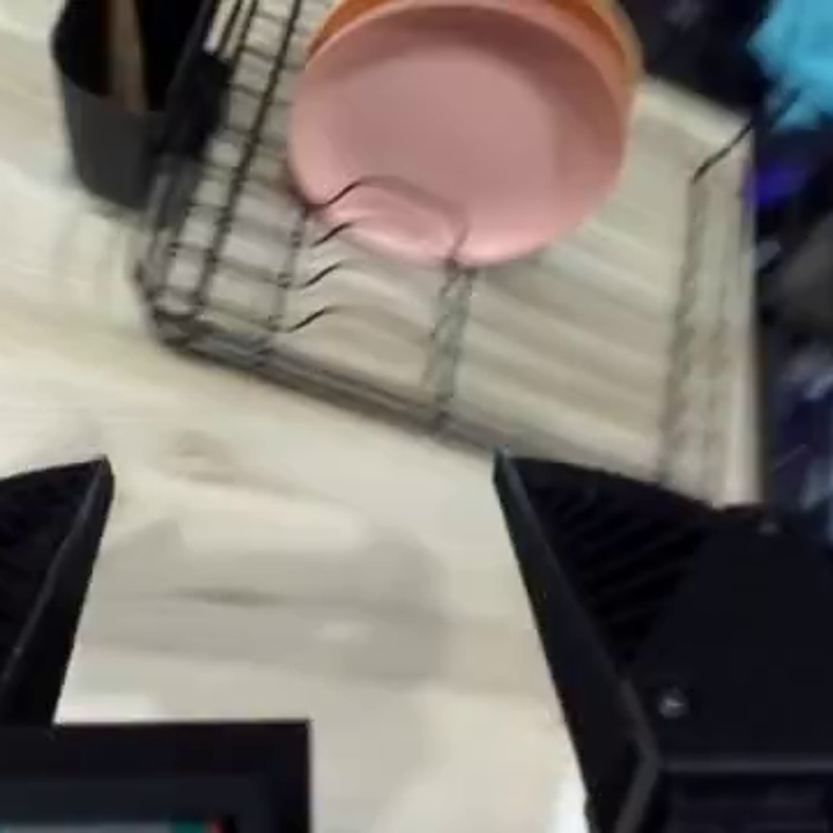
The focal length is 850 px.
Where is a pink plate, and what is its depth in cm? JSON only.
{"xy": [459, 112], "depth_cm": 46.2}
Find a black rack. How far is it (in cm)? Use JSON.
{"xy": [244, 255], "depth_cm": 49.1}
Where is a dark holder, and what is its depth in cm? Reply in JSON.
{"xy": [119, 137], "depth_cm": 37.6}
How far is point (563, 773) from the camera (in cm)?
47.8
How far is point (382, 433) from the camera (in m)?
0.494
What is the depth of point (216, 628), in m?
0.441
